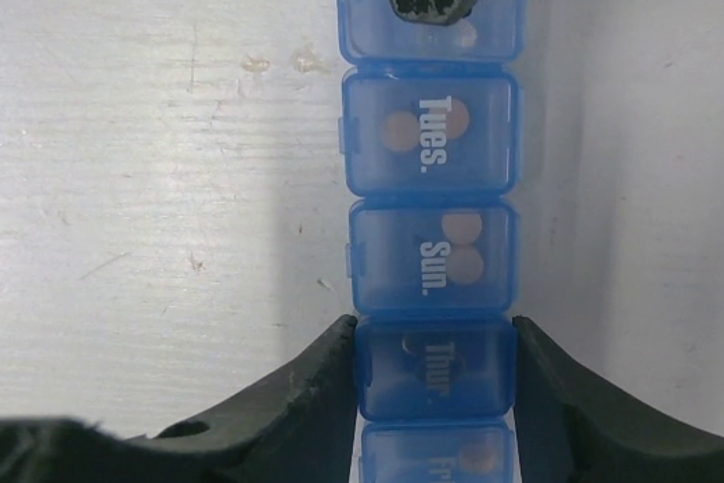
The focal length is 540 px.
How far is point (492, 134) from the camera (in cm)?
11.8
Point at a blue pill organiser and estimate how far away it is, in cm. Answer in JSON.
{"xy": [450, 467], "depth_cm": 13.8}
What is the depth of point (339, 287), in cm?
14.9
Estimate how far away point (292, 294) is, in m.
0.149
